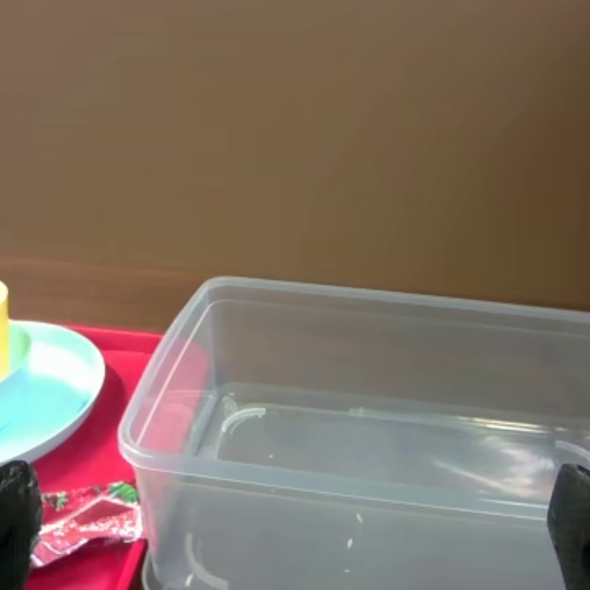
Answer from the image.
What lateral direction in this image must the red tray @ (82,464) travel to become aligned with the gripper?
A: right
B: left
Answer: A
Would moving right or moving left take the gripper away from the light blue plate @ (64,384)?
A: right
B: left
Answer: A
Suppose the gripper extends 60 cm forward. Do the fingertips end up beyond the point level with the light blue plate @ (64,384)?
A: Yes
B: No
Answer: A
